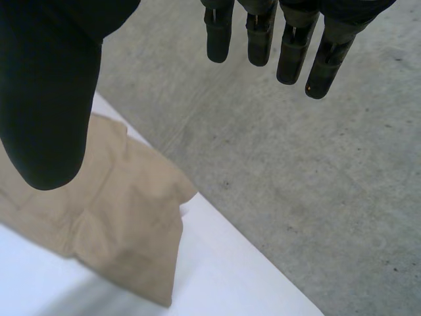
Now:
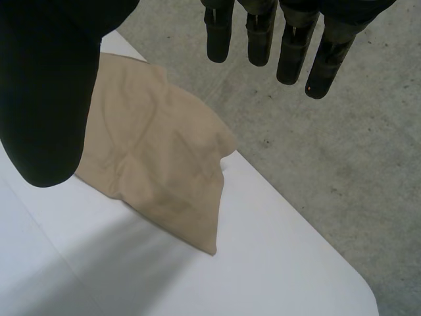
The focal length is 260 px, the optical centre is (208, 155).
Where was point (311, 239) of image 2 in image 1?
[271, 278]
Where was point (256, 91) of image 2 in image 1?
[214, 137]
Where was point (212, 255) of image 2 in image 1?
[168, 306]
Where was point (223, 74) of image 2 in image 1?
[184, 120]
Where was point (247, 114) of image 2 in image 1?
[207, 158]
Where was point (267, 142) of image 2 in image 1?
[227, 184]
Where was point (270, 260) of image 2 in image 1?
[229, 304]
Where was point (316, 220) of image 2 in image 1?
[276, 258]
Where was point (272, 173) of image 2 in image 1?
[233, 213]
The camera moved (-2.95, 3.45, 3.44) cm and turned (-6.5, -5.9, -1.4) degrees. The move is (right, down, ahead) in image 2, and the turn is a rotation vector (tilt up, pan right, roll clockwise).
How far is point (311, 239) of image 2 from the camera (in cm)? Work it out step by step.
Same point in image 1: (271, 278)
Lens distortion: small
Corrected for the turn = (271, 278) rotated by (6.5, 5.9, 1.4) degrees = (294, 248)
Shift in x = 294 − 311 = -17 px
Pixels from centre = 294 − 208 = 86 px
Depth = (focal length × move right − pixels from centre × move ahead) / shift = (260 × (-2.95) − 86 × 3.44) / (-17) = (-767 − 295.84) / (-17) = -1062.84 / (-17) = 62.5 cm
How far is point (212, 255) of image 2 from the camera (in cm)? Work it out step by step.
Same point in image 1: (168, 306)
Lens distortion: small
Corrected for the turn = (168, 306) rotated by (6.5, 5.9, 1.4) degrees = (193, 267)
Shift in x = 193 − 212 = -19 px
Pixels from centre = 193 − 208 = -15 px
Depth = (focal length × move right − pixels from centre × move ahead) / shift = (260 × (-2.95) − (-15) × 3.44) / (-19) = (-767 − (-51.6)) / (-19) = -715.4 / (-19) = 37.7 cm
